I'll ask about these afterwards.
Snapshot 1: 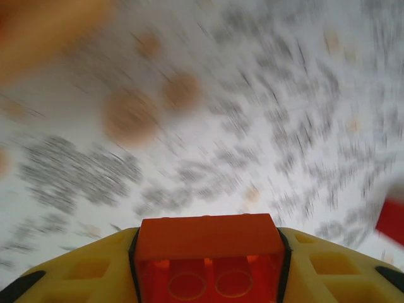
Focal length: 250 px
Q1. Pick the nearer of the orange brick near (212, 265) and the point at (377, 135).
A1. orange brick near (212, 265)

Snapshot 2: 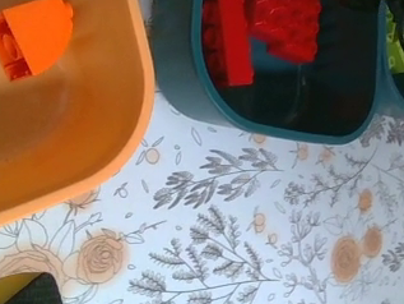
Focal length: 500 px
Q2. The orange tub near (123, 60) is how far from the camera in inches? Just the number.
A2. 9.4

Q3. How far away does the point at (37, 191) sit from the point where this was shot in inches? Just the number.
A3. 8.4

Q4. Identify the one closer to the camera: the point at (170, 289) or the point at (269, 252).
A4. point at (170, 289)

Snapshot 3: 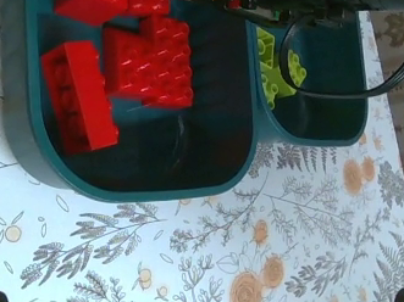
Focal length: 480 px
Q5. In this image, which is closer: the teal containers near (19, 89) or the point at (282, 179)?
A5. teal containers near (19, 89)

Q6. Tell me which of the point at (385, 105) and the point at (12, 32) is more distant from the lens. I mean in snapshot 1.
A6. point at (385, 105)

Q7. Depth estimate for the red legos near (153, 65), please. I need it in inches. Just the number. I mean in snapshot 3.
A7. 12.9

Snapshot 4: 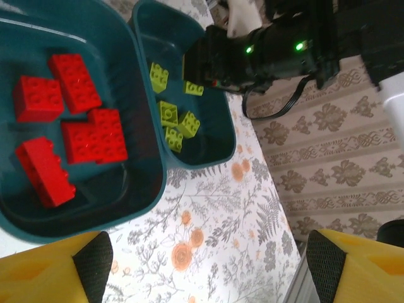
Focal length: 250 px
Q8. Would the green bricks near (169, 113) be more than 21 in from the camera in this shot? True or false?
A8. False

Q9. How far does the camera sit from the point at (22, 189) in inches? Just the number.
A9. 9.2

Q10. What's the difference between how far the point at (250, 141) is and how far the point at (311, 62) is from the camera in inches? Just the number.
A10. 14.4

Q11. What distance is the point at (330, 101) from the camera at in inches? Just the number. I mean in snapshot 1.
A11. 7.5

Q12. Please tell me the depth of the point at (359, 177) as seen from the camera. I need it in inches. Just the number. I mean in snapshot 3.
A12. 21.8

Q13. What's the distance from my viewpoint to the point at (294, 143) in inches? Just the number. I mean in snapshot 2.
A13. 15.1

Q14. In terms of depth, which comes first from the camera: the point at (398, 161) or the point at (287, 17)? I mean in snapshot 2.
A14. point at (287, 17)

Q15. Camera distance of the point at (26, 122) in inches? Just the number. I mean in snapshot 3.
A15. 8.8

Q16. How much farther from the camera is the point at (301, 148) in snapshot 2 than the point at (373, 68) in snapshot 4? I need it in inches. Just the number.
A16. 7.6

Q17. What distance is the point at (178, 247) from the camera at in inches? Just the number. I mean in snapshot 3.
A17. 13.9

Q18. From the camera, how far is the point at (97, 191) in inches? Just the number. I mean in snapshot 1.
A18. 7.3

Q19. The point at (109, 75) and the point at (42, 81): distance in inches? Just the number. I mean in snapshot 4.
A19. 3.9

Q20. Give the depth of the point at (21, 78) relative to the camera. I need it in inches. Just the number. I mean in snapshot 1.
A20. 6.6

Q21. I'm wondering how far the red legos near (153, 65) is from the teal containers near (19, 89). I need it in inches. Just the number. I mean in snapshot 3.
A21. 4.5

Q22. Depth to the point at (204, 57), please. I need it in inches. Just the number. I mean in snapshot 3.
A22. 14.0

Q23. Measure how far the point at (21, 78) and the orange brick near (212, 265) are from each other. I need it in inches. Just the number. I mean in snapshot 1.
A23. 7.0

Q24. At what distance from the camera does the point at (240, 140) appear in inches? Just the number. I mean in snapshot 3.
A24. 12.9

